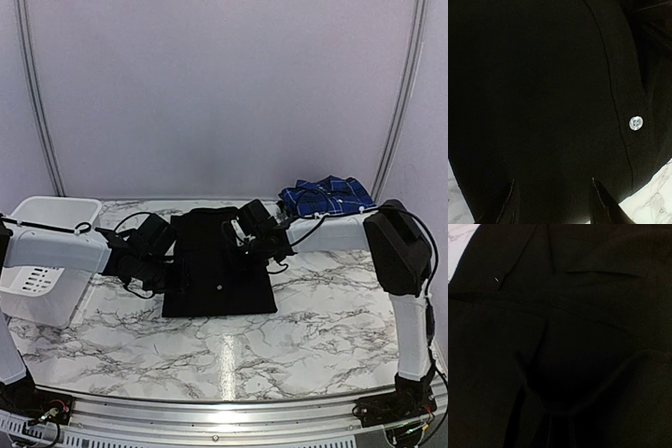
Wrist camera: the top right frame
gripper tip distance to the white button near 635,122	3.6 inches
